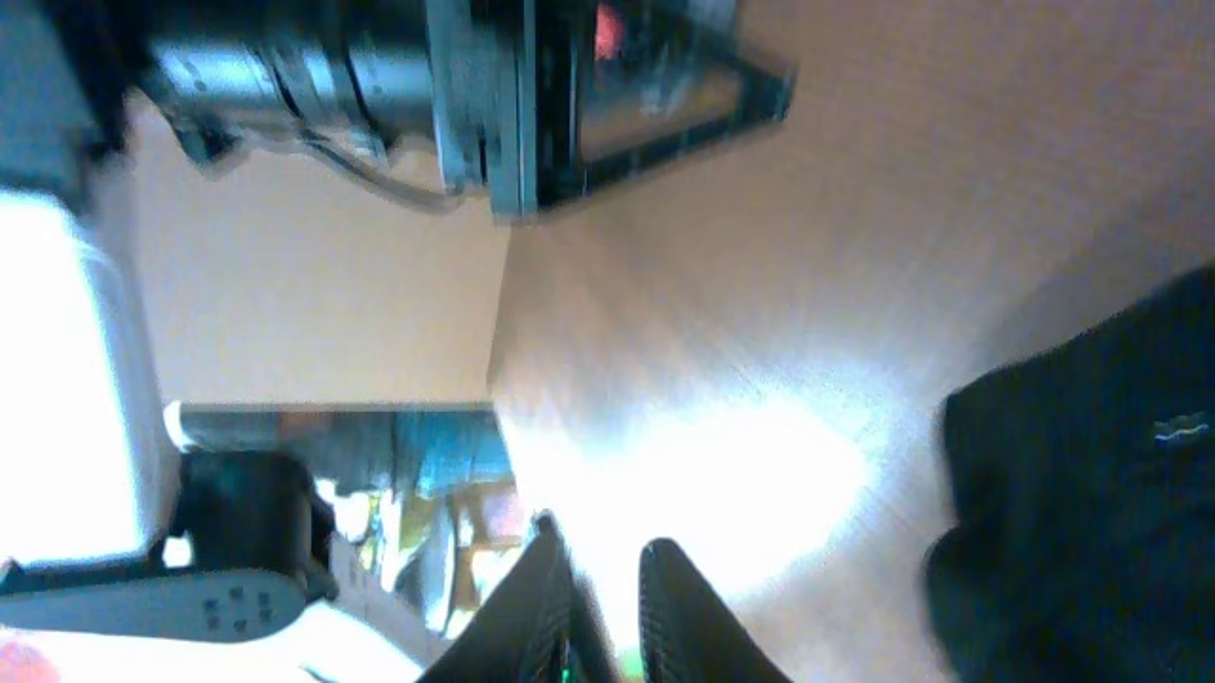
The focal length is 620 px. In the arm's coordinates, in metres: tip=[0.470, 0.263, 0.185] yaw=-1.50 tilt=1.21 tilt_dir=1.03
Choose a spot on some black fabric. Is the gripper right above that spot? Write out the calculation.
Black fabric: at (1073, 558)
Spot straight below the gripper: (1211, 506)
Offset right in the image ≈ -0.032 m
Offset up in the image ≈ -0.020 m
Image right, in the arm's axes = (cos(yaw), sin(yaw)) = (cos(-1.50), sin(-1.50)) = (0.071, -0.997)
Image up, in the arm's axes = (-sin(yaw), cos(yaw)) = (0.997, 0.071)
Move = offset right * image right + offset up * image up = -0.032 * (0.071, -0.997) + (-0.020) * (0.997, 0.071) = (-0.022, 0.030) m
New position = tip + move = (0.470, 0.263) + (-0.022, 0.030) = (0.448, 0.293) m
Distance to move = sqrt((-0.022)^2 + 0.030^2) = 0.037 m
Lined up (within 0.02 m)? 0.037 >= 0.02, so no
